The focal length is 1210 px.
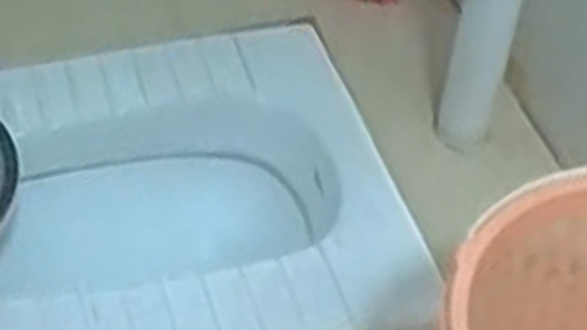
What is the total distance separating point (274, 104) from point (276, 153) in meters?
0.053

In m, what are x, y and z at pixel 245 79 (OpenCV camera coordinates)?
(-0.051, -0.090, 1.284)

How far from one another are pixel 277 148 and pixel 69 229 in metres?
0.234

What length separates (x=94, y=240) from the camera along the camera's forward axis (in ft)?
4.116

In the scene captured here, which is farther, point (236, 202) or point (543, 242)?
point (236, 202)

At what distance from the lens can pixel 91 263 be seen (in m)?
1.251

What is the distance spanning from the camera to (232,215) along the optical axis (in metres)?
1.262

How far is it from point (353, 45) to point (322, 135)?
17.8 cm

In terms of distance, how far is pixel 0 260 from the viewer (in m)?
1.229

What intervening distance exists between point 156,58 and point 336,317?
1.127 feet

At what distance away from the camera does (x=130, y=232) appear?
4.129 feet

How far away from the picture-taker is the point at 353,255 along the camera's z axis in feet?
3.651

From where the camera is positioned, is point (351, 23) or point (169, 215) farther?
point (351, 23)

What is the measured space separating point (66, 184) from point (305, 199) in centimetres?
25.1

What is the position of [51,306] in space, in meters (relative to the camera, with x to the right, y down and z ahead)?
(-0.210, 0.124, 1.046)

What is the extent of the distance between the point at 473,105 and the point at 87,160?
15.57 inches

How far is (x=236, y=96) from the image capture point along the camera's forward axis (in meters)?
1.277

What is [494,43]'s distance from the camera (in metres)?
1.148

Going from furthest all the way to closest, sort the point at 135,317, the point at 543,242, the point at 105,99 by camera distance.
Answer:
the point at 105,99 → the point at 135,317 → the point at 543,242

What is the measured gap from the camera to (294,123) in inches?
50.19

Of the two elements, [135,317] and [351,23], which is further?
[351,23]

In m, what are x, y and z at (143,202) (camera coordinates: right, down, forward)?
(-0.157, 0.040, 1.268)

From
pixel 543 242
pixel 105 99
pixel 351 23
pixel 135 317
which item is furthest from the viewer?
pixel 351 23
